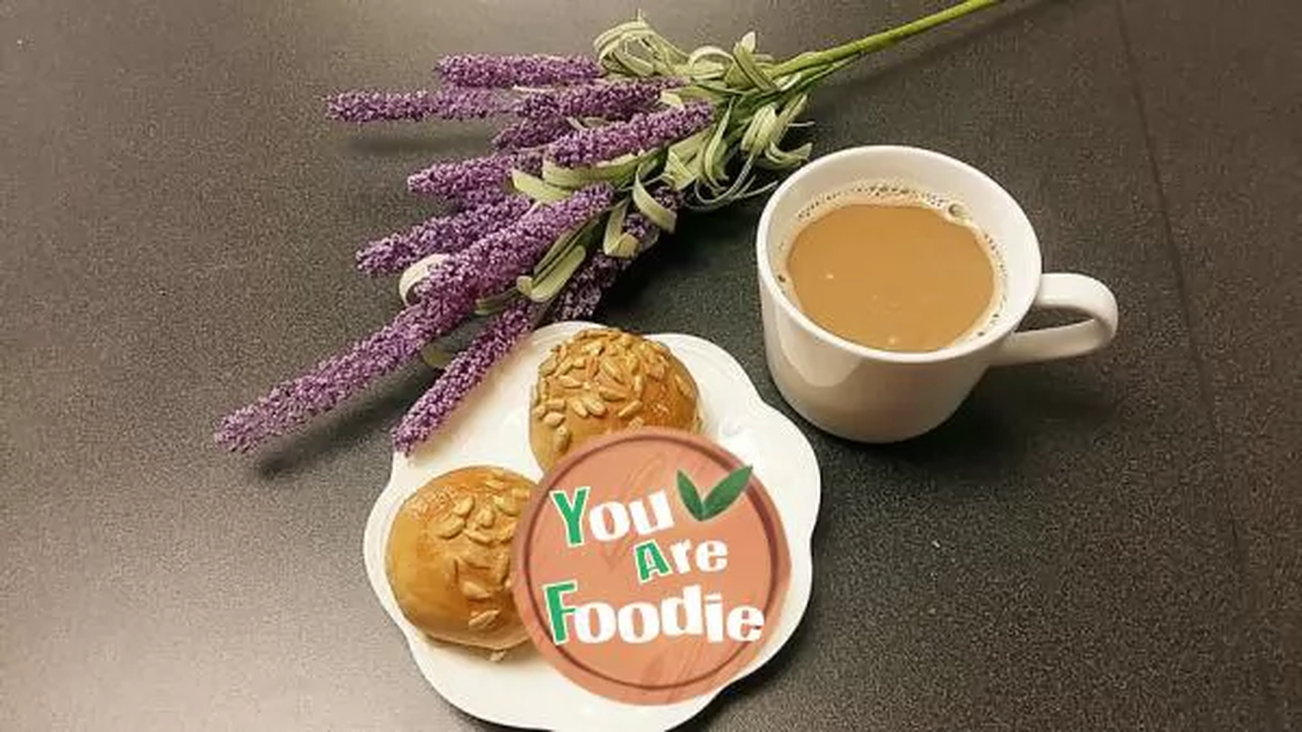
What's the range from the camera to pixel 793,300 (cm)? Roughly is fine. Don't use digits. sixty-three centimetres
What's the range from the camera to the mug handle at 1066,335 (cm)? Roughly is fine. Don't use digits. sixty-four centimetres
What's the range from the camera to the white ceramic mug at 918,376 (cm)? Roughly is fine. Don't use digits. sixty-one centimetres
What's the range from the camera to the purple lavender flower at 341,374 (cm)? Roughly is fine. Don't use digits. sixty-five centimetres
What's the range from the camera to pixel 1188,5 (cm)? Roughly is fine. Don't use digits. seventy-eight centimetres
